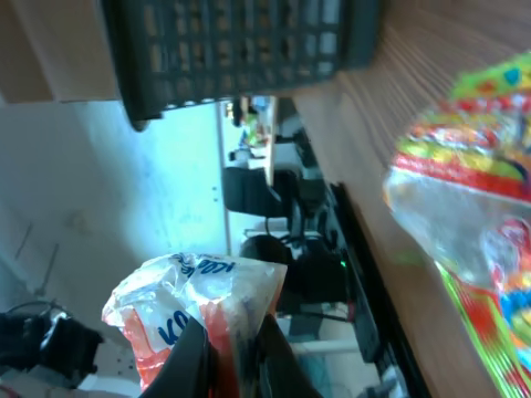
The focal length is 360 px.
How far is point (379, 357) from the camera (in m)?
0.373
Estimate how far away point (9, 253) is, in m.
3.159
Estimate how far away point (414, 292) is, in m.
0.339
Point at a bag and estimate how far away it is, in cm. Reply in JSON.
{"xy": [505, 189], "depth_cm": 15.1}
